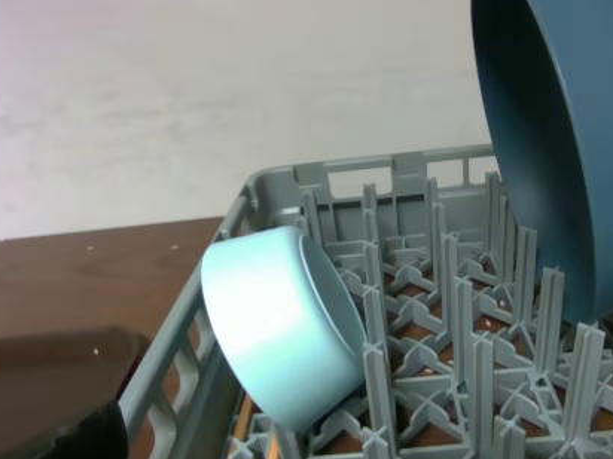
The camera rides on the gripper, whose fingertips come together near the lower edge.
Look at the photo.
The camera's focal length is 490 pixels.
Prompt: Sideways adjustment for the blue plate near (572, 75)?
Response: 6.8 cm to the right.

Prompt: Does the TCP fall short of the blue plate after 5 cm along its heading? True or false?
Response: True.

Prompt: Compute the up-down displacement of the blue plate from the gripper's pointing axis in the gripper's frame.
Response: 6.1 cm up.

